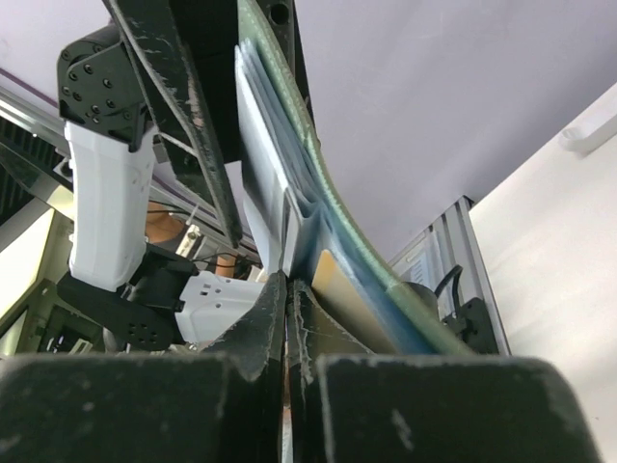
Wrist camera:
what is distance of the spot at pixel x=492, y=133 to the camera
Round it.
24 in
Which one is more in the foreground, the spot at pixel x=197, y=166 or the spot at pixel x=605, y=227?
the spot at pixel x=197, y=166
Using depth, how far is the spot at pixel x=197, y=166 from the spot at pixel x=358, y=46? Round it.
17 in
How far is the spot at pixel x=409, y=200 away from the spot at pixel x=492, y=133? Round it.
6 in
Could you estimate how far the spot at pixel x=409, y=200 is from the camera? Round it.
27 in
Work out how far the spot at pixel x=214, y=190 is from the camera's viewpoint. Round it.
6 in
